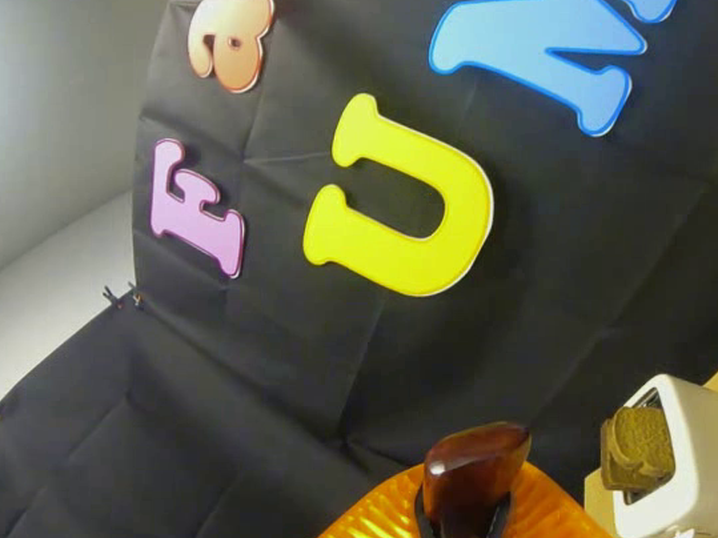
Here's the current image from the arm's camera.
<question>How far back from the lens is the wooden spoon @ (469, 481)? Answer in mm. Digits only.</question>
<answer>91</answer>
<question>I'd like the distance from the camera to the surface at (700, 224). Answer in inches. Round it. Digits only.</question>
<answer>18</answer>
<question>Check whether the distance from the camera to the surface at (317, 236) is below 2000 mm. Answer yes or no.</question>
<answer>yes</answer>
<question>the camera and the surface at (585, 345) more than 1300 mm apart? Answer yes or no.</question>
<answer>no</answer>
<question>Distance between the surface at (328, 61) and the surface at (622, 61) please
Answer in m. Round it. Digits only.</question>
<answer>0.46</answer>
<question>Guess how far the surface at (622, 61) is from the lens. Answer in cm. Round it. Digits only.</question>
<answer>43</answer>
